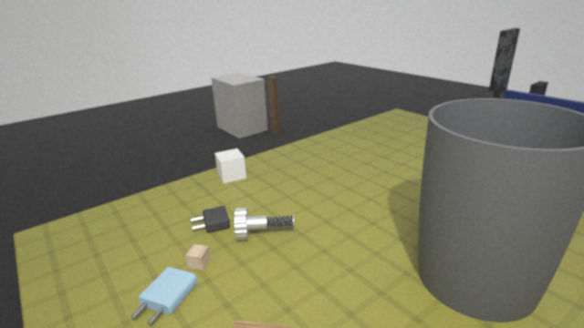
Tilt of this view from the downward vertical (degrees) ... 64°
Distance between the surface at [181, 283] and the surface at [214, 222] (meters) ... 0.105 m
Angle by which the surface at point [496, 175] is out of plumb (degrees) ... 0°
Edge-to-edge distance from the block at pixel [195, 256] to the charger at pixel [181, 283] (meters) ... 0.017 m
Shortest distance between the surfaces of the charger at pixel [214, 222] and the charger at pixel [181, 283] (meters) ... 0.074 m
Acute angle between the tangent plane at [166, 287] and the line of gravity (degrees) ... 90°
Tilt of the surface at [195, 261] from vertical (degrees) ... 0°
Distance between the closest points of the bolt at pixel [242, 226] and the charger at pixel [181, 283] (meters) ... 0.068 m
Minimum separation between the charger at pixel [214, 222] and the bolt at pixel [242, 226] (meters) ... 0.011 m
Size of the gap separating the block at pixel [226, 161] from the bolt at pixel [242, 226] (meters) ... 0.129 m
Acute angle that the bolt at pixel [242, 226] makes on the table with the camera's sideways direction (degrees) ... 3°
